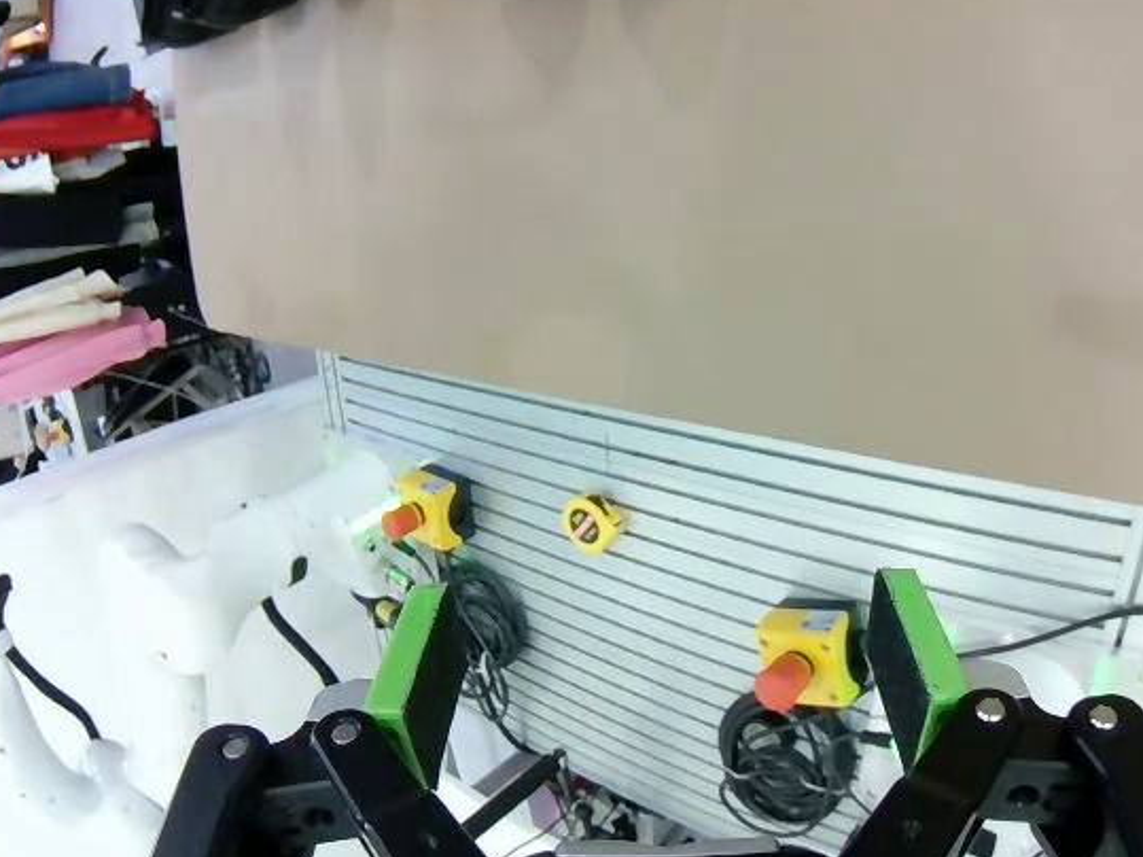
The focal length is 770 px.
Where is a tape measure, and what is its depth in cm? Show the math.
Position in the image: (594, 518)
Edges: (572, 500), (611, 539)
Size in the image = √((611 − 572)² + (539 − 500)²) = 55 px
Physical size ≈ 5.6 cm
Depth = focal length × physical size ÷ size in the image = 770 × 5.6 ÷ 55 = 78.4 cm
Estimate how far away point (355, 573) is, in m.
0.93
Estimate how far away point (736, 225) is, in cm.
44.2
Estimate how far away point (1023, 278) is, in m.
0.35
